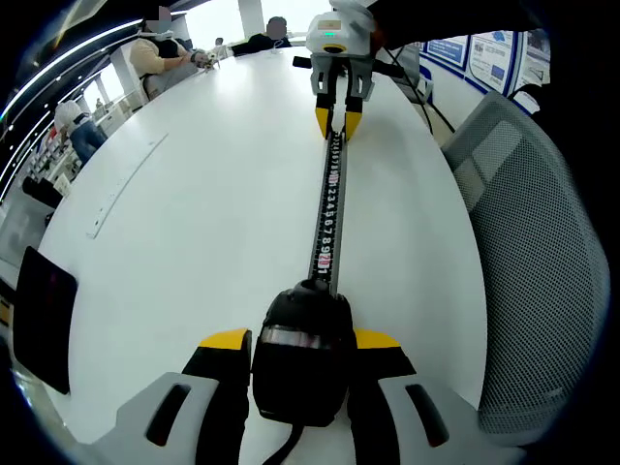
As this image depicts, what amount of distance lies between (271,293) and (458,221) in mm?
226

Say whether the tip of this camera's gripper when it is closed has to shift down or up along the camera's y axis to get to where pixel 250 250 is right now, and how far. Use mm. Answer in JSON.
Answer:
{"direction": "up", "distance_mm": 45}

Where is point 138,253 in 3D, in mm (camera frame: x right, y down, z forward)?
(-215, 21, 197)

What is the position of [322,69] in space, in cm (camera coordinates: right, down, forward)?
(2.2, -23.0, 21.3)

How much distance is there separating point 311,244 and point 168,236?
17.2 centimetres

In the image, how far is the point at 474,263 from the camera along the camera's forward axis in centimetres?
17.1

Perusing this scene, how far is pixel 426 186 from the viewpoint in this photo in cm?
22.8

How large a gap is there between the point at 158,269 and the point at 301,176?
20.2cm

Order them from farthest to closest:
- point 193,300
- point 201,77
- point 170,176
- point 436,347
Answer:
point 201,77 > point 170,176 > point 193,300 > point 436,347

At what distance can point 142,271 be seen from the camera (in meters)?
0.18

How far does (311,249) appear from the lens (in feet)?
0.62

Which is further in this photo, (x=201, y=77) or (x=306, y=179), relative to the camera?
(x=201, y=77)

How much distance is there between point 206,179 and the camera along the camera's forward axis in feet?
0.83

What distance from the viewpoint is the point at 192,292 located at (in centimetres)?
17.1

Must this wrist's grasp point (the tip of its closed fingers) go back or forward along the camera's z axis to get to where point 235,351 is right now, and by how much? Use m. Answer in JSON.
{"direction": "back", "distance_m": 0.034}

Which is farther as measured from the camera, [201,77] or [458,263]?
[201,77]

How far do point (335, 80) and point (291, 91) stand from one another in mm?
246

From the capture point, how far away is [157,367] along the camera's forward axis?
0.13 metres

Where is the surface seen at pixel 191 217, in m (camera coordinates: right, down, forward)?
(-0.138, -0.023, 0.220)

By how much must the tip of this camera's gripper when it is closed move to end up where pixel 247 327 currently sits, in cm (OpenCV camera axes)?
(-5.2, 1.8, 3.9)

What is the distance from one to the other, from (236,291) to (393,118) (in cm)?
39.1

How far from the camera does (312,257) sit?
183 mm

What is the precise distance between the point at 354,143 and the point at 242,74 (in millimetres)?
697

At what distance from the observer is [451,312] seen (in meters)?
0.15

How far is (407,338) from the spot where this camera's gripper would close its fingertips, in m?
0.09

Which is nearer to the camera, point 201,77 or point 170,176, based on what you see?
point 170,176

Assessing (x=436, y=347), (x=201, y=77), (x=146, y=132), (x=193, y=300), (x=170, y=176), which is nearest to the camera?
(x=436, y=347)
